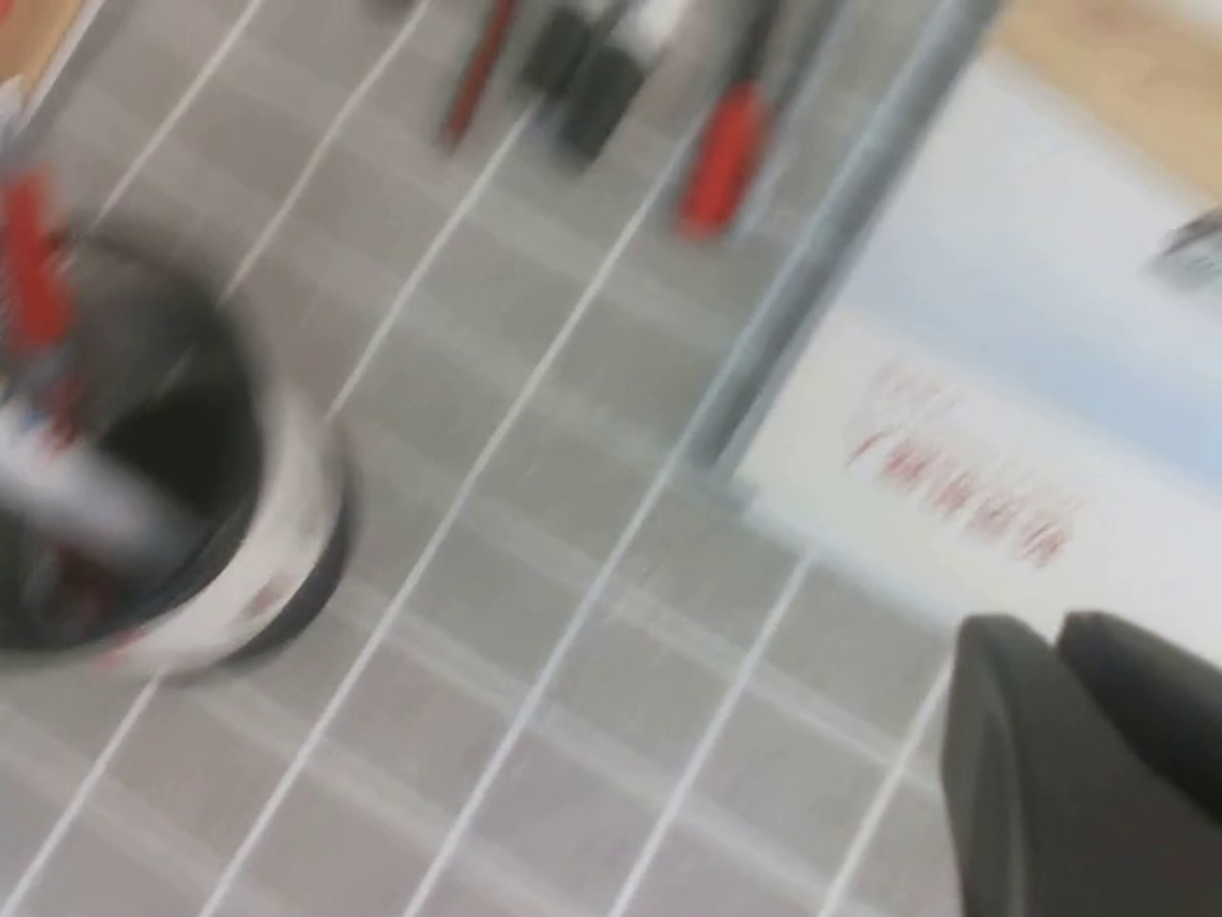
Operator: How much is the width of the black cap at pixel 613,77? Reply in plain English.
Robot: Approximately 0.017m.
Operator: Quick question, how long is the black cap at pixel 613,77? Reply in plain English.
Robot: Around 0.036m, longest side.
